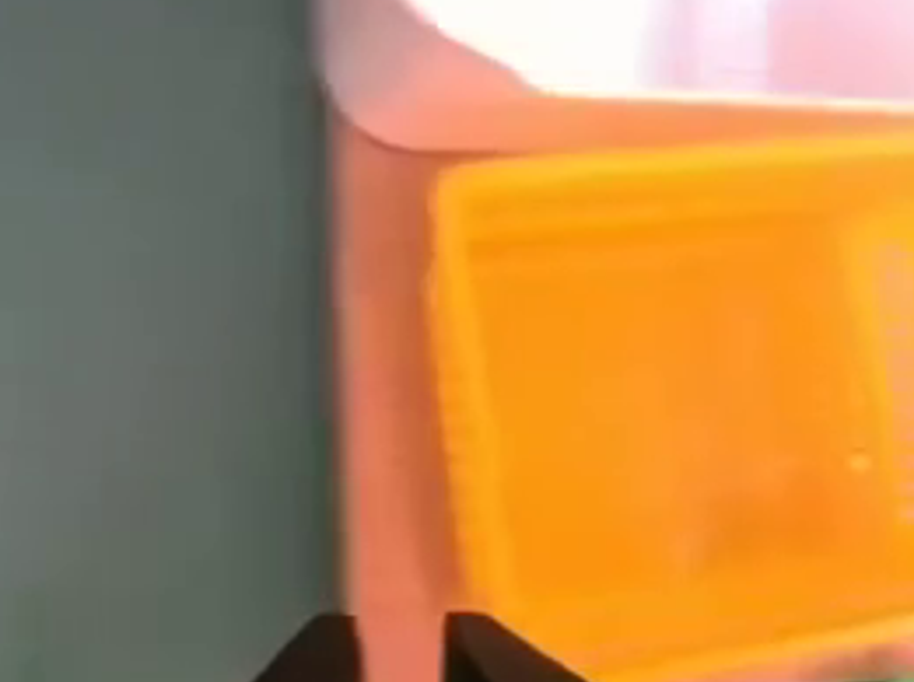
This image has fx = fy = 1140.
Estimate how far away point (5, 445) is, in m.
0.307
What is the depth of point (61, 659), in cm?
30.9
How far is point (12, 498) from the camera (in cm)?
30.7
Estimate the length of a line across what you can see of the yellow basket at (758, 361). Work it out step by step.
True size ~ 12.4 cm
Opposite edges: (726, 149), (796, 655)
Apparent size = sqrt((796 - 726)**2 + (655 - 149)**2) = 511 px
